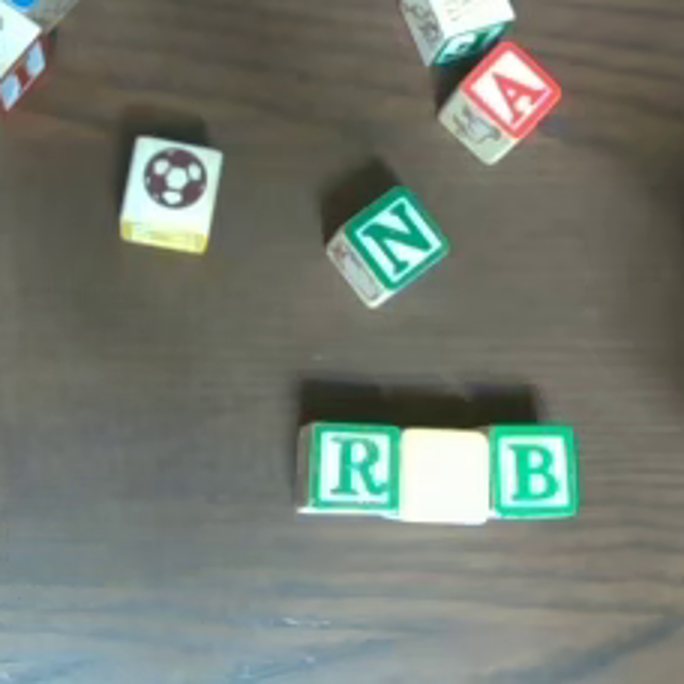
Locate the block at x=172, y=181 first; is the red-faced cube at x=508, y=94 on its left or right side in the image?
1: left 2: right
2
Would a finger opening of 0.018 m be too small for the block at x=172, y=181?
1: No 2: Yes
2
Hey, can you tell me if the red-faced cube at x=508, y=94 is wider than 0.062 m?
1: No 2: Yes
1
